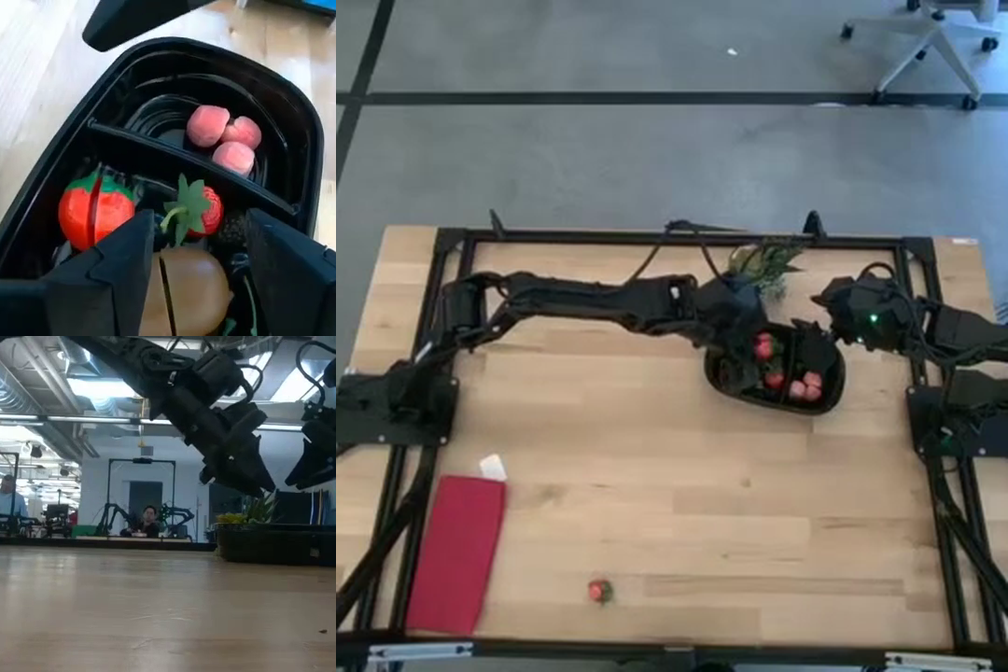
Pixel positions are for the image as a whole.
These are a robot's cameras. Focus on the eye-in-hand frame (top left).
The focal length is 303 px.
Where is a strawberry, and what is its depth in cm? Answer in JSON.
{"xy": [200, 210], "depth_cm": 18.2}
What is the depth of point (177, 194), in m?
0.201
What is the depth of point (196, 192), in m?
0.187
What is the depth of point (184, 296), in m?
0.147
